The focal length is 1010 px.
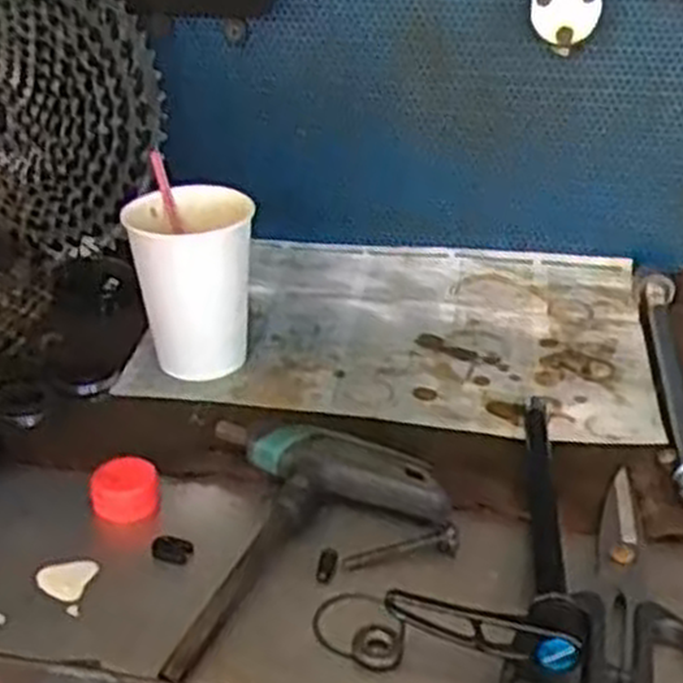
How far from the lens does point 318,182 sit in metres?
0.700

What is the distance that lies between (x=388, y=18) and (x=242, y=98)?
105 mm

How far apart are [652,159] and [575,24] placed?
11.2 centimetres

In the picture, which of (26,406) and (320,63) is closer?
(26,406)

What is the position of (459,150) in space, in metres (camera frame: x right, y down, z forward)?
(0.080, -0.129, 0.690)

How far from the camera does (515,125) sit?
2.211ft

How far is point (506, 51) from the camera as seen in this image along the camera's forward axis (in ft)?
2.139

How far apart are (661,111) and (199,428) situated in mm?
352

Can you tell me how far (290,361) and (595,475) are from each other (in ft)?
0.606

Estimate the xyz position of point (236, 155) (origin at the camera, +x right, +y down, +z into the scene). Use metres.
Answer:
(-0.070, -0.124, 0.671)

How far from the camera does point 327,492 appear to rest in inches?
18.00

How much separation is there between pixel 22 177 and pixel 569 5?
0.361 meters

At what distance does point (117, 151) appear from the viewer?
0.647 m

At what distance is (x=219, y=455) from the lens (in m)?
0.504

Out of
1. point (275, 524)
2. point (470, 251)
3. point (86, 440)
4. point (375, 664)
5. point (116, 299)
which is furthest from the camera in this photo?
point (470, 251)

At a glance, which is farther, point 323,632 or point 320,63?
point 320,63

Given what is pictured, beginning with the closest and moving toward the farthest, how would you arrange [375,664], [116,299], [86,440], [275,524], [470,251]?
[375,664] < [275,524] < [86,440] < [116,299] < [470,251]

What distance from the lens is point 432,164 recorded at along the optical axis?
698 mm

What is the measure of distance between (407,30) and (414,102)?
0.158ft

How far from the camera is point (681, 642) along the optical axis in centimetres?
39.4

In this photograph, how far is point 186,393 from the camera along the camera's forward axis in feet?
1.811

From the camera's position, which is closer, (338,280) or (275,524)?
(275,524)

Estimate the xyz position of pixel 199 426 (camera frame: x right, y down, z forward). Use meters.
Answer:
(-0.074, 0.044, 0.524)
